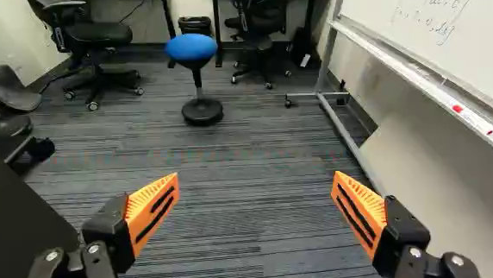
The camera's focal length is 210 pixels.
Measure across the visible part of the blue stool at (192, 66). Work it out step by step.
Actual span ≈ 60.8 cm
Edge pixels: (189, 33), (198, 124)
Span in the image = √((198 − 189)² + (124 − 33)²) = 91 px
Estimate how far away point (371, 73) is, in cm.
149.5
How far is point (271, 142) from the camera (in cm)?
145.0
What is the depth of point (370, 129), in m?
1.508
